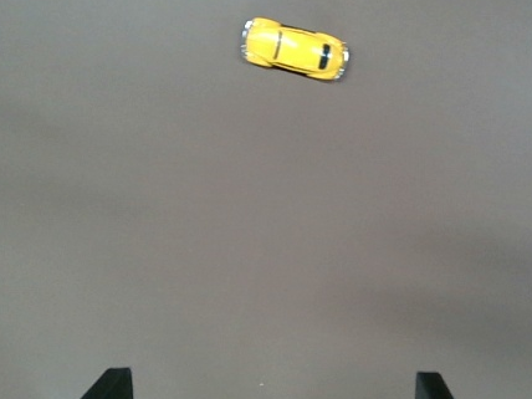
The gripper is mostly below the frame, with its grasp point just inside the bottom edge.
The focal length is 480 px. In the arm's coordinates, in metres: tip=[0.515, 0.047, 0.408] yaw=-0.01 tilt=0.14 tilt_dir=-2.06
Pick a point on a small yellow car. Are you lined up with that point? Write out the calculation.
Small yellow car: pixel (296, 49)
Where the gripper would land: (320, 173)
Gap right in the picture ≈ -0.022 m
Gap up in the picture ≈ 0.136 m
Picture right, in the arm's axes = (cos(yaw), sin(yaw)) = (cos(-0.01), sin(-0.01)) = (1.000, -0.010)
Picture up, in the arm's axes = (-sin(yaw), cos(yaw)) = (0.010, 1.000)
Move = gap right · picture right + gap up · picture up = -0.022 · (1.000, -0.010) + 0.136 · (0.010, 1.000) = (-0.021, 0.136) m
Goal = tip + move = (0.515, 0.047) + (-0.021, 0.136) = (0.494, 0.183) m
Distance to move = √((-0.021)² + 0.136²) = 0.138 m
Lined up (within 0.02 m)? 0.138 ≥ 0.02, so no
